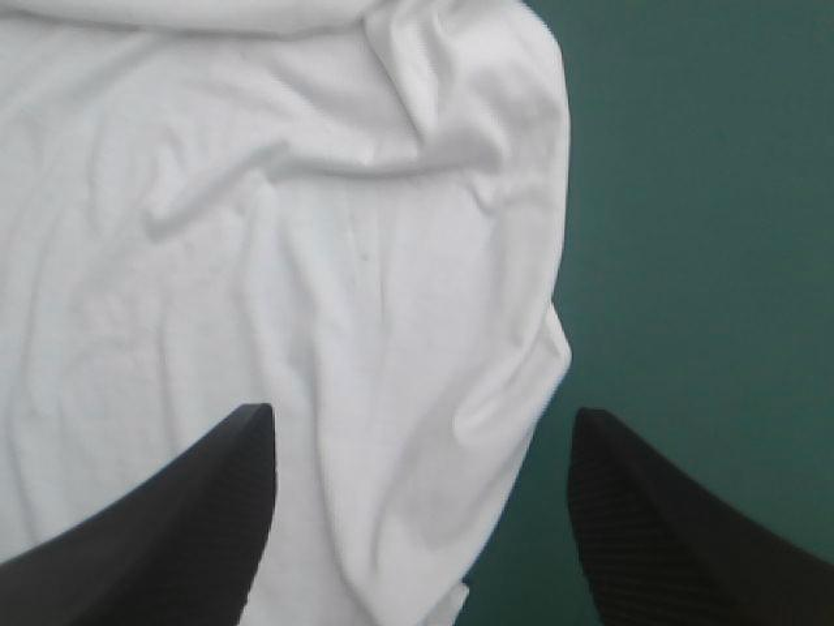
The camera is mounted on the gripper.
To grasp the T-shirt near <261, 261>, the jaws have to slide left.
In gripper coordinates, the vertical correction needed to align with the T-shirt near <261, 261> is 44 millimetres down.
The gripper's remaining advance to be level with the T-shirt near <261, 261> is 242 millimetres.
